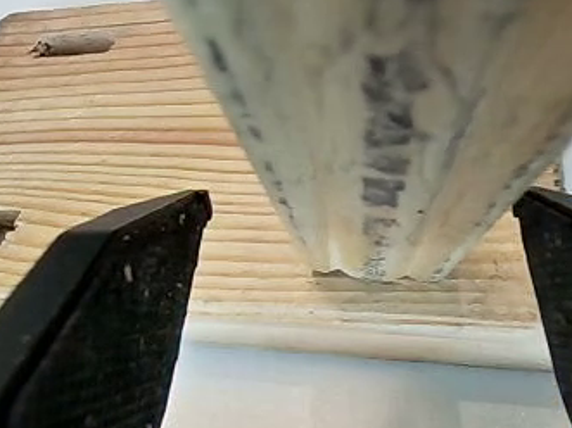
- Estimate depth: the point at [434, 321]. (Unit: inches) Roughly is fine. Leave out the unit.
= 5
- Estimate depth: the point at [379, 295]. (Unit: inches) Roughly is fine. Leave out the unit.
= 5
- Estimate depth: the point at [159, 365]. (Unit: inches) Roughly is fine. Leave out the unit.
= 3
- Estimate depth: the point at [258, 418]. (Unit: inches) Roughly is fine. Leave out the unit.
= 6
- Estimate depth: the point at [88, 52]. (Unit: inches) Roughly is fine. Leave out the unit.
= 8
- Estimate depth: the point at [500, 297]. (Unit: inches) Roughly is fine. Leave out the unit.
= 5
